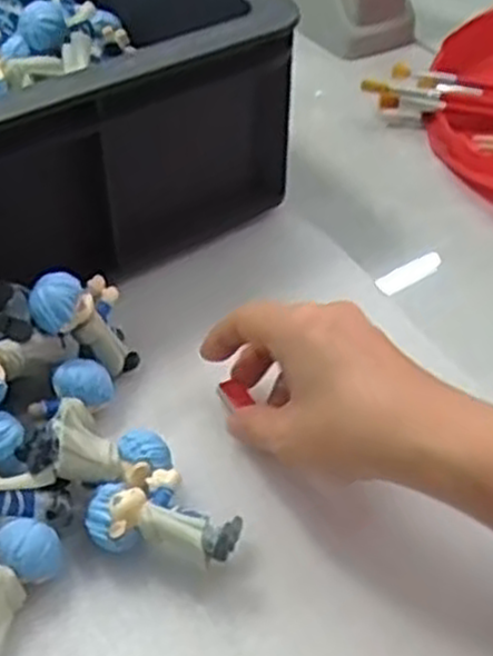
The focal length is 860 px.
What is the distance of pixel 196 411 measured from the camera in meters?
0.411

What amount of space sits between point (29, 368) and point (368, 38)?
1.376ft

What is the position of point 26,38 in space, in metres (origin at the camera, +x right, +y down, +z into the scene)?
(-0.131, -0.171, 0.528)

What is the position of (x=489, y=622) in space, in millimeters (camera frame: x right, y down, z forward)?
(98, 119, 339)

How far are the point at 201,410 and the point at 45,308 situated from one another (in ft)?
0.287

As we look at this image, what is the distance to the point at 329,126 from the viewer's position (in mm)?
604

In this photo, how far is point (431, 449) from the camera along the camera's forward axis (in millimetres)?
301

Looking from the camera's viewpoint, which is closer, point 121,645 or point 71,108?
point 121,645

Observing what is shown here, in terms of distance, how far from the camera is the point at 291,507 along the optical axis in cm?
37.8

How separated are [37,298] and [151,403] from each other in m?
0.074

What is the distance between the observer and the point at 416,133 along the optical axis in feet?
1.979

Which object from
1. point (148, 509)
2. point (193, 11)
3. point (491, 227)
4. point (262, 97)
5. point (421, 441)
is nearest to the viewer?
point (421, 441)

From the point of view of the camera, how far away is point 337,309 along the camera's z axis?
1.160 feet

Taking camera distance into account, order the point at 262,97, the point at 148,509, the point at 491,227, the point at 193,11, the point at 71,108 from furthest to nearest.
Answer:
1. the point at 193,11
2. the point at 491,227
3. the point at 262,97
4. the point at 71,108
5. the point at 148,509

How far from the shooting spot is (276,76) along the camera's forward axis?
1.560 feet

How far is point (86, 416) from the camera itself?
0.395 metres

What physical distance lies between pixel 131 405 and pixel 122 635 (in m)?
0.119

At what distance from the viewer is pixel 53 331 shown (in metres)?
0.395

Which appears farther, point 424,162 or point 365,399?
point 424,162

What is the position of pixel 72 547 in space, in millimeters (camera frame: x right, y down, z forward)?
(-73, 92, 354)

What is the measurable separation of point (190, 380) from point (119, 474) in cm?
7.5

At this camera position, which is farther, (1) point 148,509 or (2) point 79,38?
(2) point 79,38

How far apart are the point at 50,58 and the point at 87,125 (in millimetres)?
123
